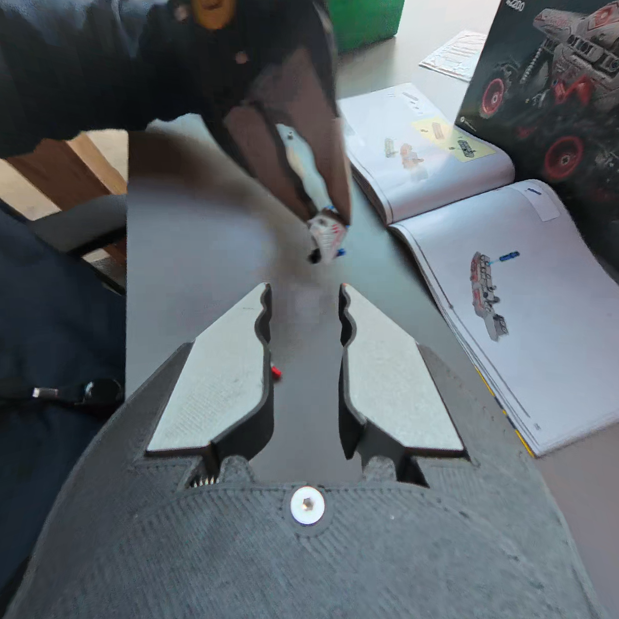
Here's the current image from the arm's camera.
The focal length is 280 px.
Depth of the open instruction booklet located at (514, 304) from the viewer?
21 cm
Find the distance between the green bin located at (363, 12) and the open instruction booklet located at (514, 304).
41 cm
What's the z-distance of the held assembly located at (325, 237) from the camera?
18 cm
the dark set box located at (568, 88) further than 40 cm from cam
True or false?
false
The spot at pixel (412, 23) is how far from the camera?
42 cm
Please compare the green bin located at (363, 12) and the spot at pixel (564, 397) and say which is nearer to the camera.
the spot at pixel (564, 397)
